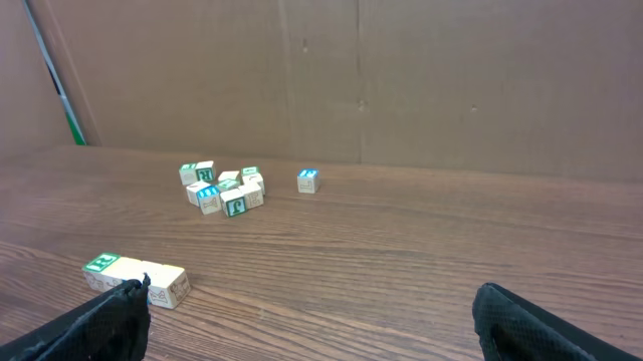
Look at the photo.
Along the approach direction, how far is the pale wooden cube near (308, 174) past the fingertips?
A. 217 millimetres
B. 112 millimetres
C. 57 millimetres
D. 423 millimetres
D. 423 millimetres
does the gripper need to shift left to line up with the pale wooden cube near (308, 174)
A. Yes
B. No
A. Yes
